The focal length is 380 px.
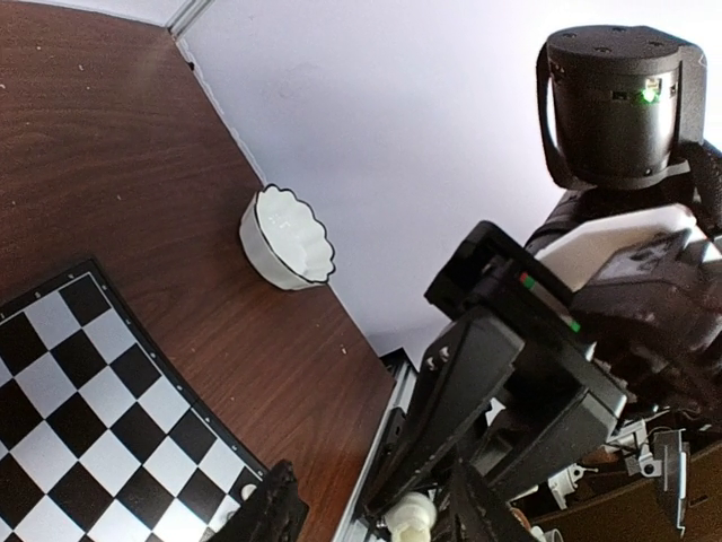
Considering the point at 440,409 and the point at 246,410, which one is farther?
the point at 246,410

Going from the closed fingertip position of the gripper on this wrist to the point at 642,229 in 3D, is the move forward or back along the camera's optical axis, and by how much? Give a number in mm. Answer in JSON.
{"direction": "back", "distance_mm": 25}

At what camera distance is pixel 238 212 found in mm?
447

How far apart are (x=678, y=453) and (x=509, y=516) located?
0.677 m

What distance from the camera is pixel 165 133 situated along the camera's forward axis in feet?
1.272

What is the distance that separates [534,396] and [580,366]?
32 mm

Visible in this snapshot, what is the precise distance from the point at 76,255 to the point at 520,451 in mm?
318

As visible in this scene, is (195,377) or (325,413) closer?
(195,377)

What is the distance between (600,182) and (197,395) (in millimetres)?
297

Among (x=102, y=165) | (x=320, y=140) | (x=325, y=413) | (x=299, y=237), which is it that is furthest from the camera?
(x=320, y=140)

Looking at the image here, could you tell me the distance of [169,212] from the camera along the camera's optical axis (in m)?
0.347

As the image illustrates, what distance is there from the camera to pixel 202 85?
1.786 feet

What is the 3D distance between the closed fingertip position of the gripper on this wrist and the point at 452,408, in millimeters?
35

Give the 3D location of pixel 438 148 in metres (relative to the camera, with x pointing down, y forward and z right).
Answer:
(-0.188, 0.509, 0.095)

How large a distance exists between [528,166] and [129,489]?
1.852 feet

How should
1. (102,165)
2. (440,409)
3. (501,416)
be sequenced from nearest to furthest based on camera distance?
(440,409), (501,416), (102,165)

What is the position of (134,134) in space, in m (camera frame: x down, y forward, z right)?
(-0.162, 0.342, -0.261)

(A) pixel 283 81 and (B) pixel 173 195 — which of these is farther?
(A) pixel 283 81

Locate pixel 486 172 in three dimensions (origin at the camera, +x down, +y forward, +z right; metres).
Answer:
(-0.154, 0.505, 0.163)

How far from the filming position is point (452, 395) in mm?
114

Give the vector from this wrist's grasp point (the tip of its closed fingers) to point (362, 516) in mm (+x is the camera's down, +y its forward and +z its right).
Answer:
(205, 272, -11)

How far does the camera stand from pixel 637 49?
0.097 metres

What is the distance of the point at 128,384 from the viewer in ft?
0.723

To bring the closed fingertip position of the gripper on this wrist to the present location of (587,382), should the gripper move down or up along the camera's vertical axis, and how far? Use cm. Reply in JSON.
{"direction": "up", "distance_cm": 2.0}

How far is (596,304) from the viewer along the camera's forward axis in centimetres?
7.0

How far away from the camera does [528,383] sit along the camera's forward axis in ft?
0.440

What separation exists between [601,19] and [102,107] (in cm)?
64.6
